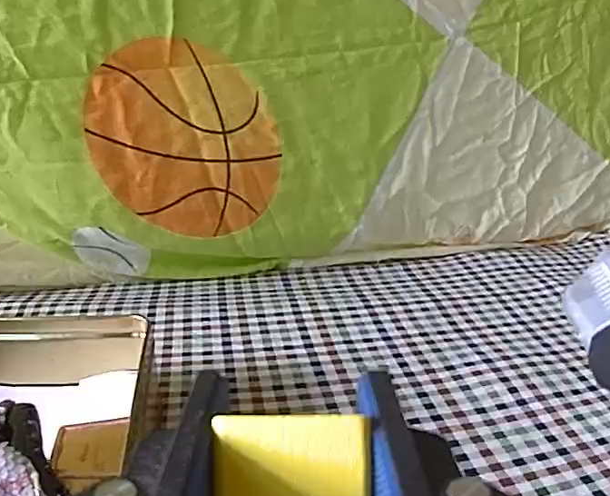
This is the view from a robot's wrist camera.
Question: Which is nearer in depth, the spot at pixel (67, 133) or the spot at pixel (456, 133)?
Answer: The spot at pixel (67, 133).

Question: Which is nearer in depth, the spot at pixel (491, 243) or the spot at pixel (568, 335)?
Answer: The spot at pixel (568, 335).

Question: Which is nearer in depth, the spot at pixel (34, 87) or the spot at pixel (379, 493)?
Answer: The spot at pixel (379, 493).

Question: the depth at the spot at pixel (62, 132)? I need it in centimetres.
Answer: 38.4cm.

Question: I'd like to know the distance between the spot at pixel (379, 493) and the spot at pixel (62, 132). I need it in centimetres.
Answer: 37.7cm.

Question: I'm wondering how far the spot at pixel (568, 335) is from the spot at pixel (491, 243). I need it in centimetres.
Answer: 17.3cm.

